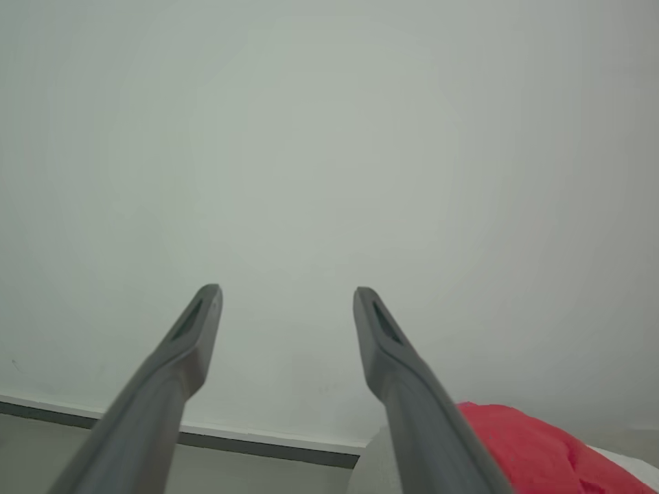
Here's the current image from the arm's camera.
Query: Estimate how far from the lens the clothing @ (x=529, y=453) is. Measure in cm. No need to be exact. Leave out the unit.
Result: 28
Query: between the surface at (x=568, y=72) and the surface at (x=657, y=436) which is further from camera
Result: surface at (x=568, y=72)
Query: Judge whether the surface at (x=506, y=152) lies more than 85cm away from the camera. True or false?
Result: false
Query: The surface at (x=177, y=387) is it farther from camera than the surface at (x=154, y=206)? True or false?
Result: false
Query: What's the distance from my viewpoint to the surface at (x=327, y=457) in cm? No need to be exact. Leave out the unit.
Result: 73
Query: How far does the surface at (x=20, y=373) lie from the point of view of this shot in cm? No need to be exact. Leave out the unit.
Result: 75
Query: Between the surface at (x=327, y=457) and the clothing @ (x=529, y=453), how far is it in cm? No need to be exact. Leave out the unit.
Result: 58
